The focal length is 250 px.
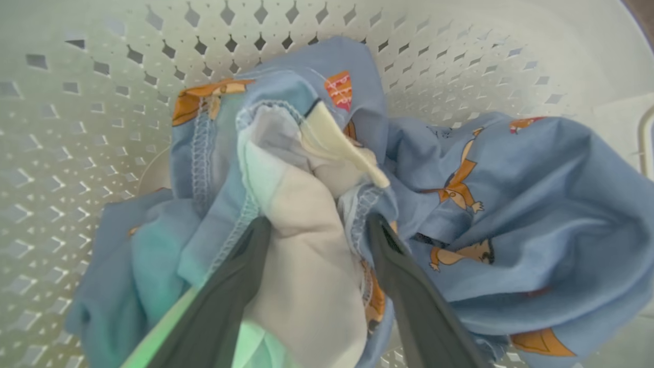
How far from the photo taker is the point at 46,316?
127 mm

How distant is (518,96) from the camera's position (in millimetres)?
127

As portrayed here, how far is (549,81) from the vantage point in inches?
4.70

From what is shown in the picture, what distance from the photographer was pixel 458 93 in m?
0.13

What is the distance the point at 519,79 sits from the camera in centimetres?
12.1
